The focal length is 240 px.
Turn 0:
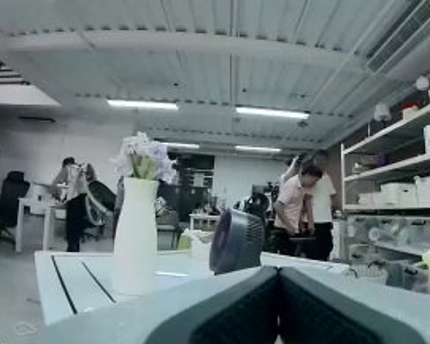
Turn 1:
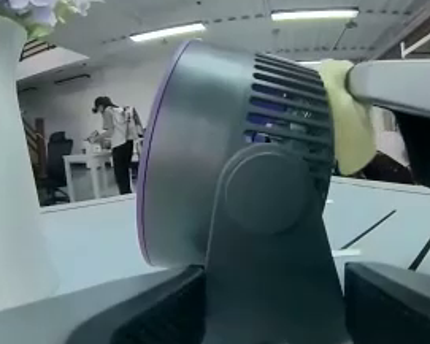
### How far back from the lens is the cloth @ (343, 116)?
Approximately 0.13 metres.

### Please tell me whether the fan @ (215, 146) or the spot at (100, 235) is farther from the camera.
The spot at (100, 235).

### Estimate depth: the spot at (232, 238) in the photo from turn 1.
Approximately 0.10 metres.

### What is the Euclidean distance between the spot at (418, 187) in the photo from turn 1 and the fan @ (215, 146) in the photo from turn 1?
Approximately 0.48 metres.

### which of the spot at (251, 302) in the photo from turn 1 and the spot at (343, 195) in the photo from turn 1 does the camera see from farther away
The spot at (343, 195) in the photo from turn 1.

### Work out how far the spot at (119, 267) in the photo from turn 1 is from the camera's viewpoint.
Approximately 0.26 metres.

